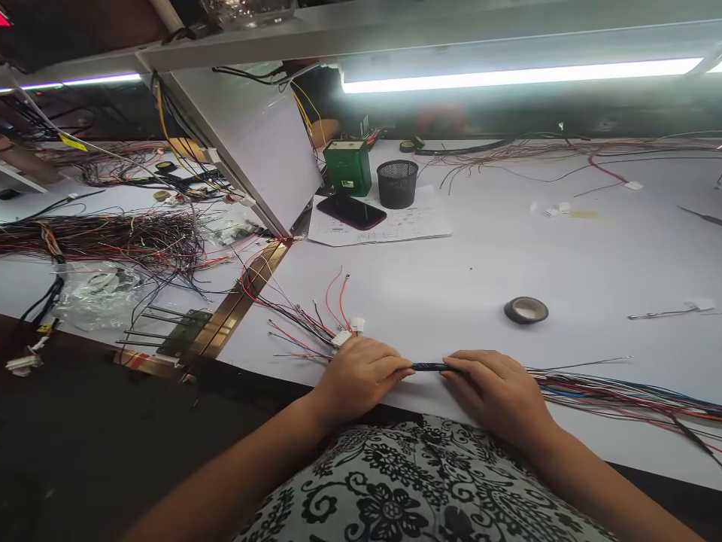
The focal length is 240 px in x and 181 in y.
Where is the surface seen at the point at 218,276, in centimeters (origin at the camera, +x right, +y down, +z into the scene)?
(-29.1, 1.5, 48.2)

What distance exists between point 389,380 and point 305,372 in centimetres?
13.9

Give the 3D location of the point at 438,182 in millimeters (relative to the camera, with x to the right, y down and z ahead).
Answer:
(193, -294, 589)

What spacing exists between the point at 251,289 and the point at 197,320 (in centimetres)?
11.6

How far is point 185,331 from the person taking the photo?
0.42m

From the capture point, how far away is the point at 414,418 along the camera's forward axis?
291 millimetres

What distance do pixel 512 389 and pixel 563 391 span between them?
0.373 feet

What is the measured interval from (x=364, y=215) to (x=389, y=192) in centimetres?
14.1

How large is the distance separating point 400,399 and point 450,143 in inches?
31.94

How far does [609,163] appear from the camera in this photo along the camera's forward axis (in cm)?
55.1

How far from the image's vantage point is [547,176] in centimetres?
54.8

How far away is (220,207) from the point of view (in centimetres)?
60.3

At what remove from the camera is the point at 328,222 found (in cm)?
53.9

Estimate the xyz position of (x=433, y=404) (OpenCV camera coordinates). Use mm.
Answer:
(93, 227, 310)

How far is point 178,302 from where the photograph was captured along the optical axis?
1.472ft

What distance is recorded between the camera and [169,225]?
554mm

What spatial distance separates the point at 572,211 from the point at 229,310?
71.7cm

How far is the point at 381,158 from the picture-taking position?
2.241ft
